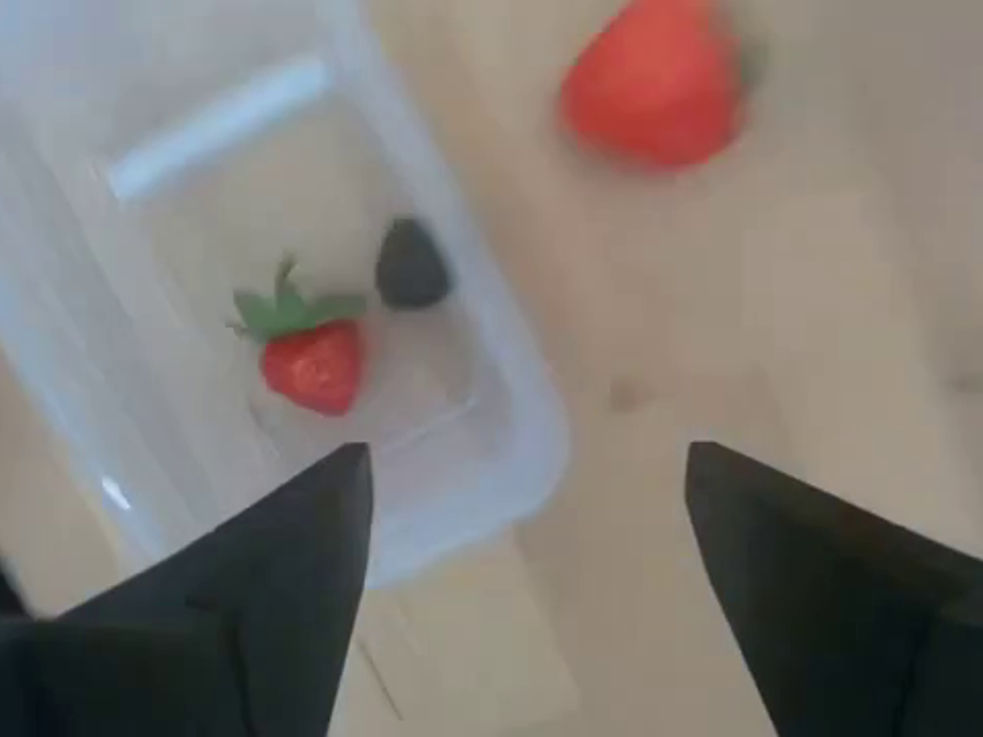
Give the horizontal offset in the image from the fingertips to the dark berry @ (412, 263). [cm] Round it. Format: JSON Use signs: + is right.

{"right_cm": -3}

how far forward must the claw go to be level with the dark berry @ (412, 263)
[cm] Round it. Format: JSON

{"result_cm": 10}

Up or down, going by the wrist camera, to point the end effector at the dark berry @ (412, 263)? Format: JSON

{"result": "up"}

